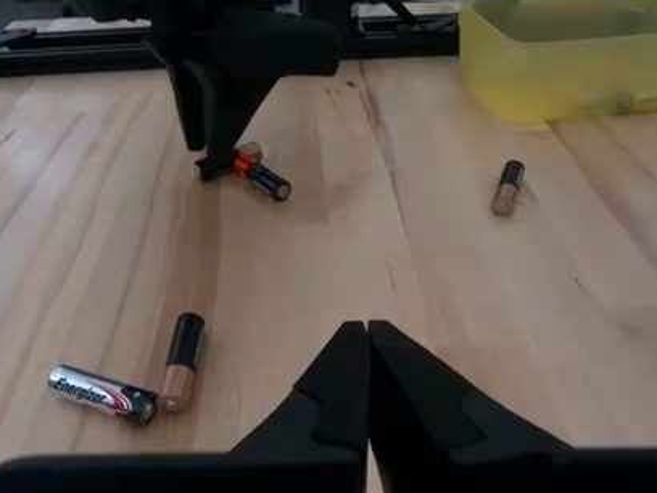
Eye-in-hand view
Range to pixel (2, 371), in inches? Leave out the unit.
9.8

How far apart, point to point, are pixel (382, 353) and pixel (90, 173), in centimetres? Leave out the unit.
35.8

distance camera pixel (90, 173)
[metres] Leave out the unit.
0.385

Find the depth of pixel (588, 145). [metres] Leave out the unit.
0.400

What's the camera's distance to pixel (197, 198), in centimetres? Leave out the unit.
35.6

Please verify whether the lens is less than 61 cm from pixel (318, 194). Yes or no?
yes

